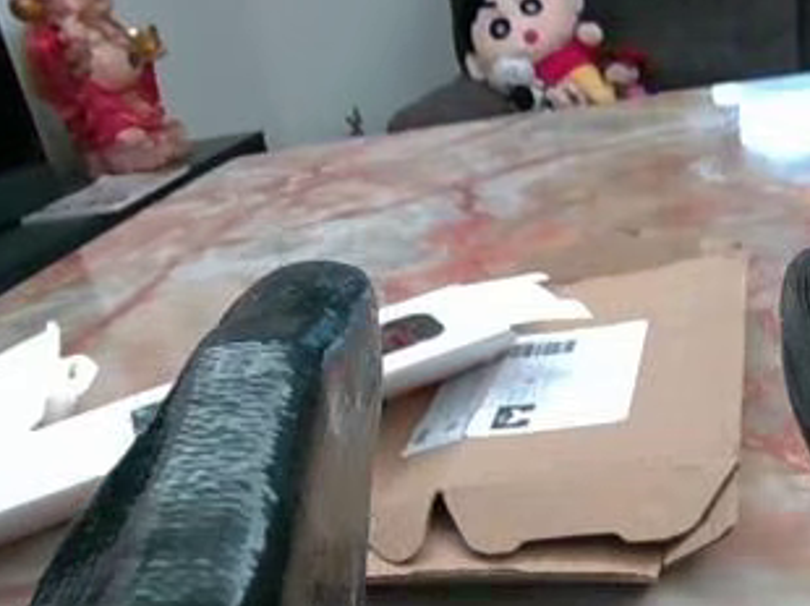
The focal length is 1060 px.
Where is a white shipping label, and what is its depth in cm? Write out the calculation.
Location: (563, 380)
Edge pixels: (434, 401), (638, 369)
Apparent size = √((638 - 434)² + (401 - 369)²) = 206 px
Actual size ≈ 9.0 cm
Depth = focal length · actual size / apparent size = 1060 · 9.0 / 206 = 46.3 cm
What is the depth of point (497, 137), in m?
1.03
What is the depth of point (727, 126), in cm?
89.6
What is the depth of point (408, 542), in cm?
37.1
